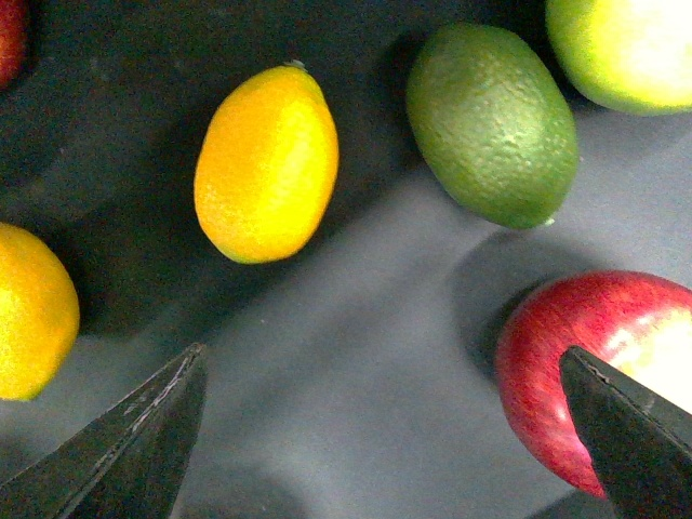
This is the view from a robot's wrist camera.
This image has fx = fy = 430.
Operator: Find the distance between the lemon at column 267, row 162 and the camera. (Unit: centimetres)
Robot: 16.3 cm
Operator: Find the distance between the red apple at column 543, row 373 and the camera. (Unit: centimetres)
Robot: 15.7 cm
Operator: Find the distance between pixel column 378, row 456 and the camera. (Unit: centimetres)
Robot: 22.3 cm
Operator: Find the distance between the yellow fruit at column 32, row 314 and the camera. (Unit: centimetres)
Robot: 19.6 cm
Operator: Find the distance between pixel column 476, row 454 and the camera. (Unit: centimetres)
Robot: 21.5 cm
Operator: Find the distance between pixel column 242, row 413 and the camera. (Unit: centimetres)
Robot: 23.3 cm
